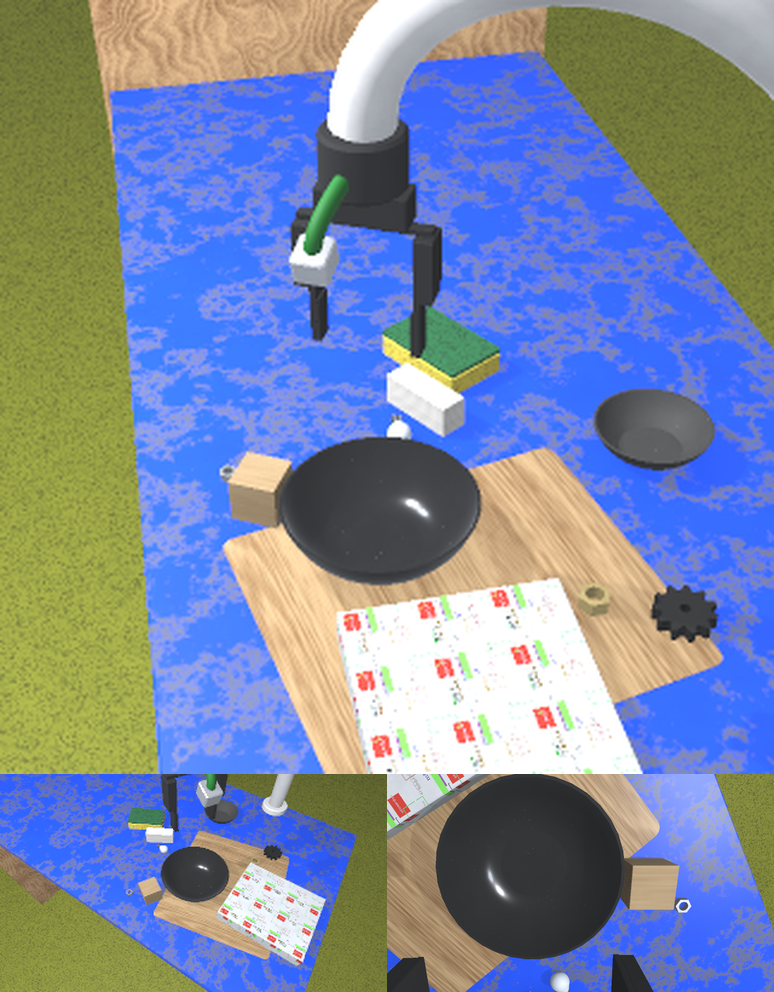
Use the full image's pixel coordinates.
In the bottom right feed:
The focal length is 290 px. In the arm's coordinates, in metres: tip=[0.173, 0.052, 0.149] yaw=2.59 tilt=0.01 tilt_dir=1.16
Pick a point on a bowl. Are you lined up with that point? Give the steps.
Bowl: pixel (530, 866)
Spot straight below the gripper: (541, 870)
Error right in the picture ≈ -0.013 m
Error up in the picture ≈ 0.005 m
Picture right, in the arm's axes = (cos(yaw), sin(yaw)) = (cos(2.59), sin(2.59)) = (-0.852, 0.524)
Picture up, in the arm's axes = (-sin(yaw), cos(yaw)) = (-0.524, -0.852)
Move = error right × picture right + error up × picture up = -0.013 × (-0.852, 0.524) + 0.005 × (-0.524, -0.852) = (0.008, -0.011) m
Target = tip + move = (0.173, 0.052) + (0.008, -0.011) = (0.181, 0.041) m
Distance to move = √(0.008² + (-0.011)²) = 0.014 m
Lined up (within 0.02 m)? 0.014 < 0.02, so yes
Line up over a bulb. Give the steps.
Bulb: pixel (561, 985)
Spot straight below the gripper: (541, 870)
Error right in the picture ≈ 0.021 m
Error up in the picture ≈ -0.140 m
Picture right, in the arm's axes = (cos(yaw), sin(yaw)) = (cos(2.59), sin(2.59)) = (-0.852, 0.524)
Picture up, in the arm's axes = (-sin(yaw), cos(yaw)) = (-0.524, -0.852)
Move = error right × picture right + error up × picture up = 0.021 × (-0.852, 0.524) + (-0.140) × (-0.524, -0.852) = (0.055, 0.130) m
Target = tip + move = (0.173, 0.052) + (0.055, 0.130) = (0.228, 0.182) m
Distance to move = √(0.055² + 0.130²) = 0.141 m
Lined up before moving (within 0.02 m)? 0.141 ≥ 0.02, so no
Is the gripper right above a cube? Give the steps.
Cube: pixel (650, 884)
Spot straight below the gripper: (541, 870)
Error right in the picture ≈ 0.112 m
Error up in the picture ≈ -0.008 m
Picture right, in the arm's axes = (cos(yaw), sin(yaw)) = (cos(2.59), sin(2.59)) = (-0.852, 0.524)
Picture up, in the arm's axes = (-sin(yaw), cos(yaw)) = (-0.524, -0.852)
Move = error right × picture right + error up × picture up = 0.112 × (-0.852, 0.524) + (-0.008) × (-0.524, -0.852) = (-0.091, 0.066) m
Target = tip + move = (0.173, 0.052) + (-0.091, 0.066) = (0.082, 0.118) m
Distance to move = √((-0.091)² + 0.066²) = 0.112 m
Lined up (within 0.02 m)? 0.112 ≥ 0.02, so no
